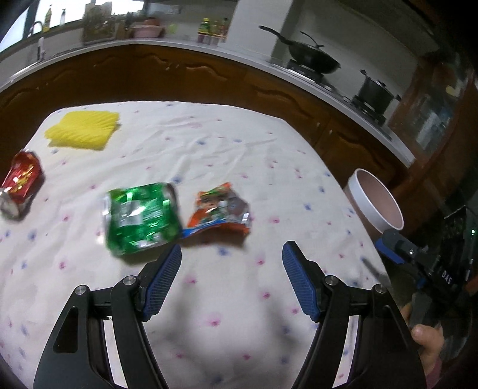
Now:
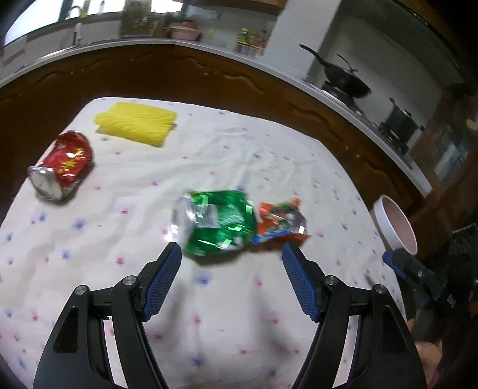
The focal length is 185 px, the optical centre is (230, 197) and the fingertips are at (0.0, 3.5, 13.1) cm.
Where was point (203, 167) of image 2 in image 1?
[140, 163]
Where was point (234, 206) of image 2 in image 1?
[155, 200]
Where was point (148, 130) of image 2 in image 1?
[90, 135]
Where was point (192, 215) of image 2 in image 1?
[108, 215]
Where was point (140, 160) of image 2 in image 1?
[83, 166]
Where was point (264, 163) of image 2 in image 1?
[209, 149]
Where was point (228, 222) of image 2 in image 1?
[150, 217]
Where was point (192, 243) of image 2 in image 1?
[112, 242]
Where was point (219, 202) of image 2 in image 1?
[143, 197]
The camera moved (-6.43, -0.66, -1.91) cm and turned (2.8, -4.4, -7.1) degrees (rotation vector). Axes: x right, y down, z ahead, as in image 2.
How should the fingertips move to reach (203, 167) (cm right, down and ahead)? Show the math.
Match in image 1: (140, 163)
Lens distortion: too large to triangulate
Estimated depth ≈ 27.0 cm
Right of the camera = (x − centre x) × depth / focal length = (203 − 230) × 27.0 / 185 = -3.9 cm
Down from the camera = (y − centre y) × depth / focal length = (167 − 197) × 27.0 / 185 = -4.4 cm
Offset = (right, down, depth) − fingertips = (-3.9, -4.4, 27.0) − (0.0, 3.5, 13.1) = (-3.9, -7.9, 13.9) cm
Would the fingertips close on that exact spot? no
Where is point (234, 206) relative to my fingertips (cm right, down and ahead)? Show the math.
Match in image 1: (155, 200)
Lens distortion: small
Without the rotation = (155, 200) rotated by (-2.8, 4.4, 7.1) degrees = (171, 201)
Shift in x = 171 − 234 = -63 px
Pixels from centre = 171 − 230 = -59 px
Depth = (focal length × move right − pixels from centre × move ahead) / shift = (185 × (-6.43) − (-59) × (-1.91)) / (-63) = (-1189.55 − 112.69) / (-63) = -1302.24 / (-63) = 20.7 cm
Right of the camera = (x − centre x) × depth / focal length = (234 − 230) × 20.7 / 185 = 0.4 cm
Down from the camera = (y − centre y) × depth / focal length = (206 − 197) × 20.7 / 185 = 1.0 cm
Offset = (right, down, depth) − fingertips = (0.4, 1.0, 20.7) − (0.0, 3.5, 13.1) = (0.4, -2.5, 7.6) cm
Would the fingertips close on that exact spot? no
